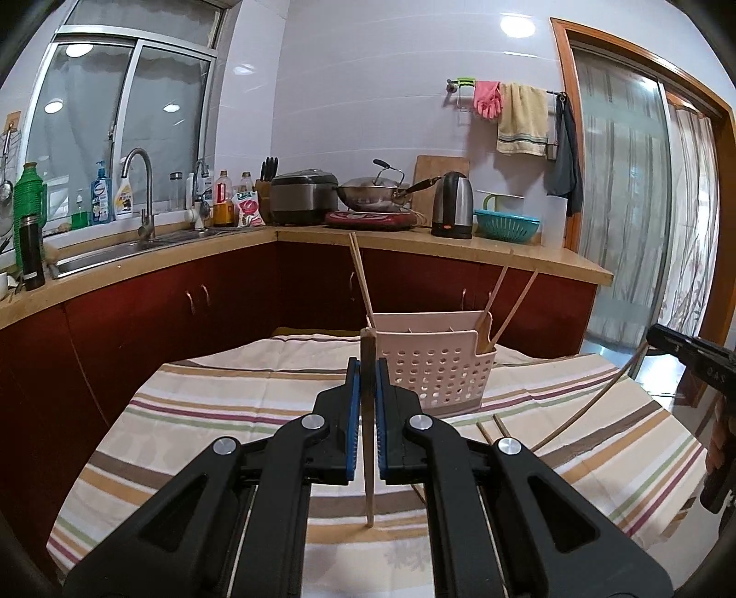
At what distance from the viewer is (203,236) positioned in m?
0.855

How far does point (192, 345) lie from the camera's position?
0.703 m

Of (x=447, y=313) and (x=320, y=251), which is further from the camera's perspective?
(x=320, y=251)

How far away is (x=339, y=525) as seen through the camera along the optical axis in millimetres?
216

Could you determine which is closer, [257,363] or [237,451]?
[237,451]

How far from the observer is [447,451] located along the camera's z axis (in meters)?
0.062

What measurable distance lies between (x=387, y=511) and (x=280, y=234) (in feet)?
3.090

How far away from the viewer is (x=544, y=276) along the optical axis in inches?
26.55

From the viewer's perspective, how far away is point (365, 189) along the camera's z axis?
3.306ft

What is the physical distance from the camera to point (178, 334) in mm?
652

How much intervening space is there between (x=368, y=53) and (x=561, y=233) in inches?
53.45

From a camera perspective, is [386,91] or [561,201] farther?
[386,91]

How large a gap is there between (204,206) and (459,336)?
4.022 ft

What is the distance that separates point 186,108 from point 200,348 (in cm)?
135.6

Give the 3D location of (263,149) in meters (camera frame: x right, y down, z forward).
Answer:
(-0.644, -0.911, 1.503)

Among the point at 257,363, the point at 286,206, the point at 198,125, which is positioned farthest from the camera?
the point at 198,125

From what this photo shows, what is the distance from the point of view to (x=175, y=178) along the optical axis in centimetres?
105.3

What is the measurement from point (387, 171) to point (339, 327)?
591 millimetres

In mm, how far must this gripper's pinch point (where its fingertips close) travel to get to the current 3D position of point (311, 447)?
65

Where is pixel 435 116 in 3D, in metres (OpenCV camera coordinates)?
(0.328, -0.874, 1.143)

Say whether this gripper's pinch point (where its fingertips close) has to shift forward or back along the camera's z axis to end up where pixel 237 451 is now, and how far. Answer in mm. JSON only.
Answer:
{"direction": "back", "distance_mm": 71}

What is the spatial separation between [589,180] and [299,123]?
1705mm

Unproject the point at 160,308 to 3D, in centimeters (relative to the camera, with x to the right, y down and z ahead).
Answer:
(-53.8, 3.0, 59.1)

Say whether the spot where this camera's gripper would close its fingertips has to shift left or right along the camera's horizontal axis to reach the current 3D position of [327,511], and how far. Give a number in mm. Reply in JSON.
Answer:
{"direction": "left", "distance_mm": 42}

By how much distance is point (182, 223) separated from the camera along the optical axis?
1.105 m

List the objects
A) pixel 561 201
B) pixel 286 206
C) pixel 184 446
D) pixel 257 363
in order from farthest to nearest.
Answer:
1. pixel 286 206
2. pixel 561 201
3. pixel 257 363
4. pixel 184 446

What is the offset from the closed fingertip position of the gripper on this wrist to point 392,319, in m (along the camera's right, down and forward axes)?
(0.033, -0.004, 0.253)
